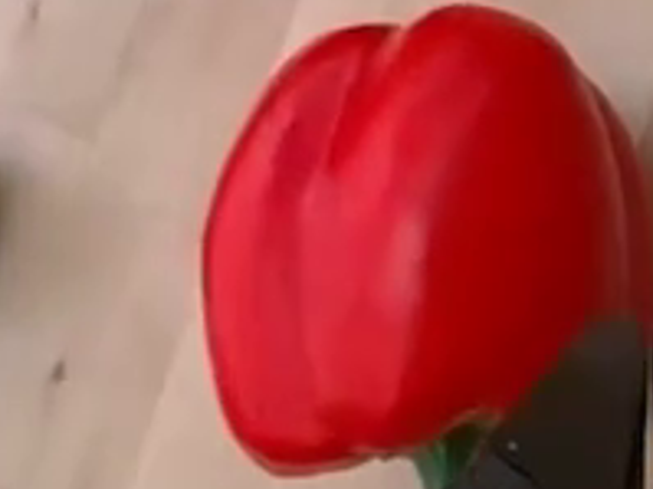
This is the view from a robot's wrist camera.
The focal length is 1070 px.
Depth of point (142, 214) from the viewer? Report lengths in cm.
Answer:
approximately 28.1 cm
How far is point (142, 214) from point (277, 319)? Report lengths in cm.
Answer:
approximately 12.0 cm
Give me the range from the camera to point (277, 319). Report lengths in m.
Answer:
approximately 0.168 m
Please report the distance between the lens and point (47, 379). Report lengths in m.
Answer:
approximately 0.293 m
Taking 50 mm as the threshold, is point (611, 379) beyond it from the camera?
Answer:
yes
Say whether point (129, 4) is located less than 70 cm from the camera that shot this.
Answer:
yes
